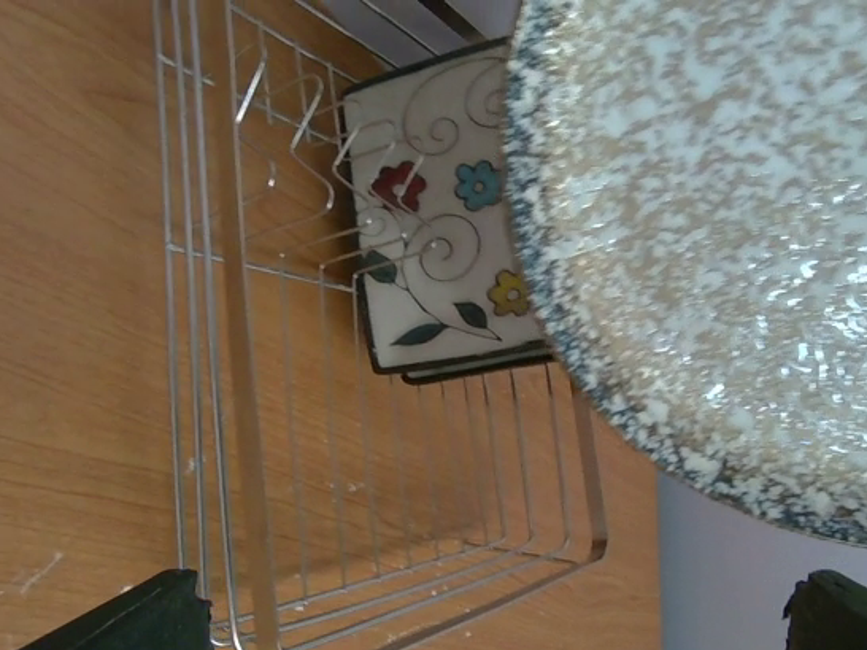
Projected onto the approach axis, the distance from the fingertips to the rack at (385, 525) comes to 289 millimeters.
The side offset from the fingertips to the speckled plate at (782, 239) works out to 97 millimeters to the right.
Laterally, the rack at (385, 525) lies away from the gripper tips by 80 millimeters to the left.
The separation between the fingertips and the flowered plate at (440, 239) measures 353 millimeters.
The approach-axis offset between the TCP and the speckled plate at (782, 239) is 141 millimeters.
